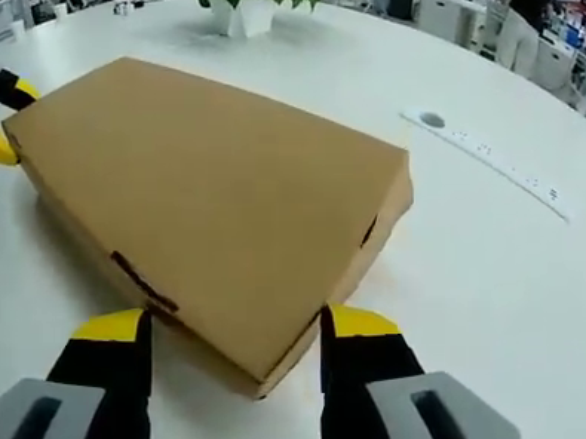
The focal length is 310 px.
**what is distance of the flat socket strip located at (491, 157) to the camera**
35.2 centimetres

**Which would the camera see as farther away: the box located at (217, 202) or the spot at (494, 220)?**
the spot at (494, 220)

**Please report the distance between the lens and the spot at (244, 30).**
57.2 centimetres

